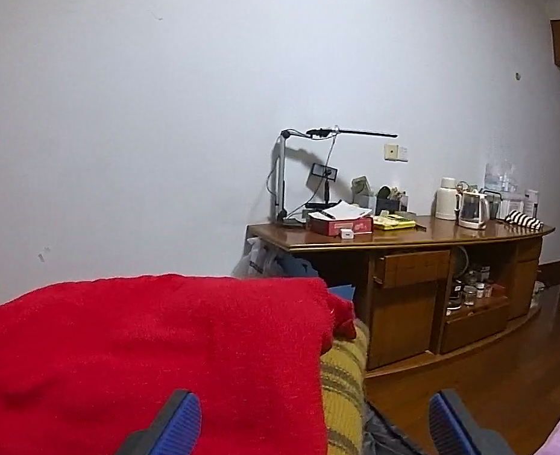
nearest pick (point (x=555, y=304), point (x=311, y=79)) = point (x=311, y=79)
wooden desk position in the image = (x=429, y=255)
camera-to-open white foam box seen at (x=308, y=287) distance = not found
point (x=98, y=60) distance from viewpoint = 1.28 meters
